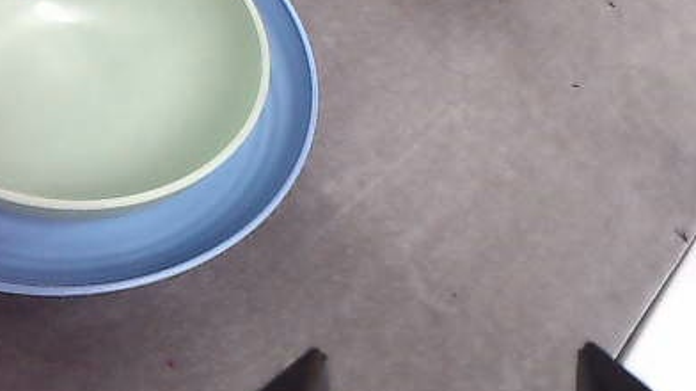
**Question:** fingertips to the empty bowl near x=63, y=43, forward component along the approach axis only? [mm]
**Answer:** 227 mm.

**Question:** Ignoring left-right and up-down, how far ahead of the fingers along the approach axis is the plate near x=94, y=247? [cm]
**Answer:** 14.7 cm.

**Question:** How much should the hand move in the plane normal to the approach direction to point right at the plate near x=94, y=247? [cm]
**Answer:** 12.5 cm left / 4.9 cm down.

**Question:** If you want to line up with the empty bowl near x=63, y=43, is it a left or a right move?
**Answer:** Left.

